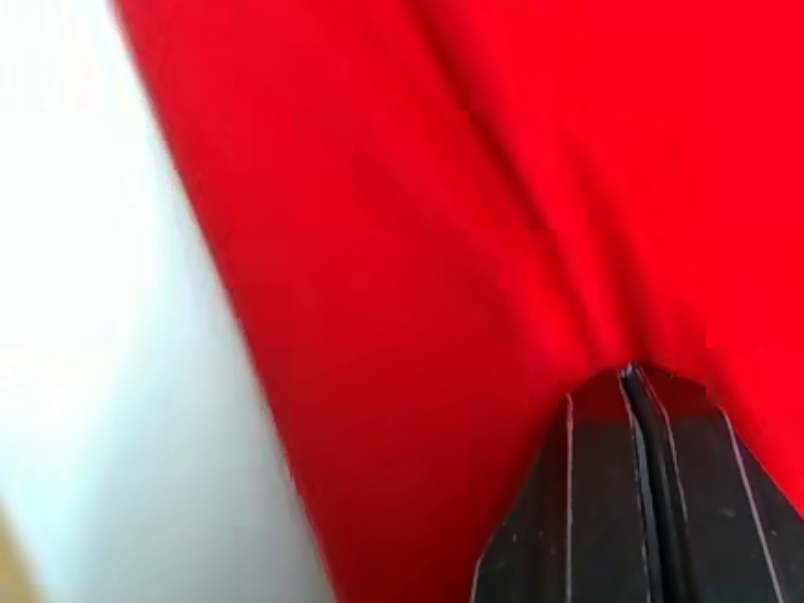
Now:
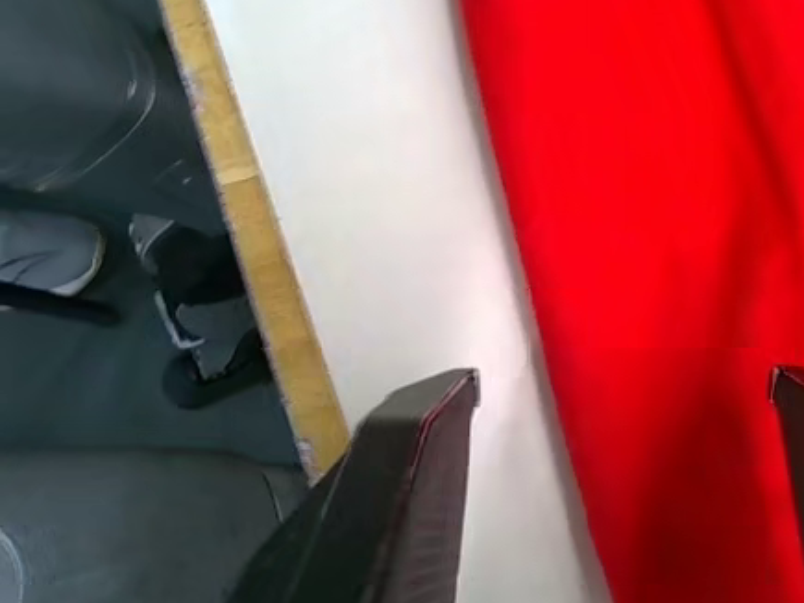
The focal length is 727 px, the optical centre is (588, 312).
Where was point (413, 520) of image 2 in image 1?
on the gripper
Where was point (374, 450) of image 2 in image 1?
on the gripper
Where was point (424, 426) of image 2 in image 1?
on the gripper
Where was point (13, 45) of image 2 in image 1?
out of view
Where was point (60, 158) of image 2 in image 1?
out of view
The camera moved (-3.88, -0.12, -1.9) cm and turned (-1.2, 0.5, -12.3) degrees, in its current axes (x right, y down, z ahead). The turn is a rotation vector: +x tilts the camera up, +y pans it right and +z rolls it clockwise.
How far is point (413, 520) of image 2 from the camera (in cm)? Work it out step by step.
In image 1: it moves with the camera, so can't triangulate
Depth ≈ 6.7 cm
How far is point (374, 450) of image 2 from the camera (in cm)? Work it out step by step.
In image 1: it moves with the camera, so can't triangulate
Depth ≈ 7.2 cm
